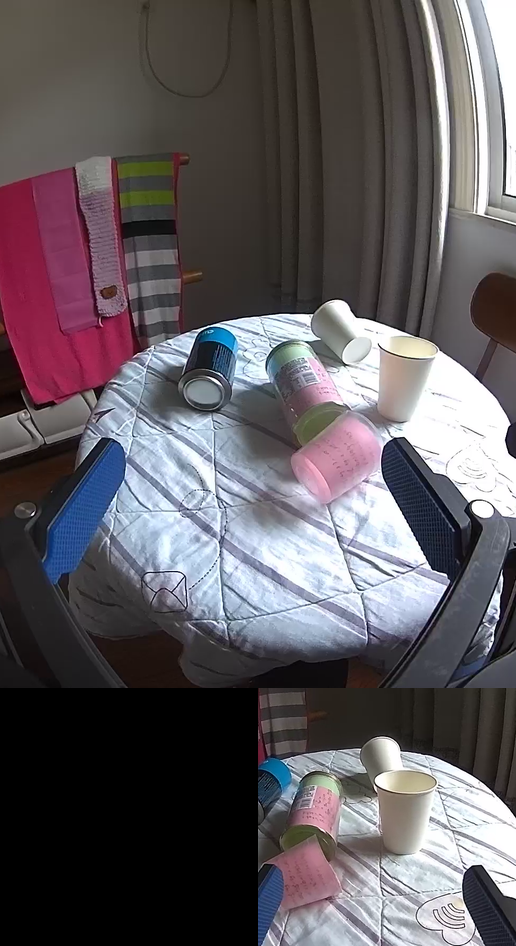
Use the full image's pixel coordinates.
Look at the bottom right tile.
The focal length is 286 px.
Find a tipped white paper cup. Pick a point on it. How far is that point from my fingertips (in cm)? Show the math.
Where the fingertips would meet: at (373, 874), depth ≈ 12.9 cm
Tipped white paper cup: at (379, 756), depth ≈ 45.9 cm
Ahead = object depth - fingertip depth = 45.9 - 12.9 = 33.0 cm
Right of the fingertips ≈ 1.1 cm
Down from the fingertips ≈ -10.0 cm
Total distance = √(ahead² + right² + down²) = √(33.0² + 1.1² + (-10.0)²) = 34.5 cm
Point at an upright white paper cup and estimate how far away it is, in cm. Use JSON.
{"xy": [405, 816], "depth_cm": 31.4}
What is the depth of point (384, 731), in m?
1.733
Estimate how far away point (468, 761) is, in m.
1.060
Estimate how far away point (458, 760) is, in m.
1.108
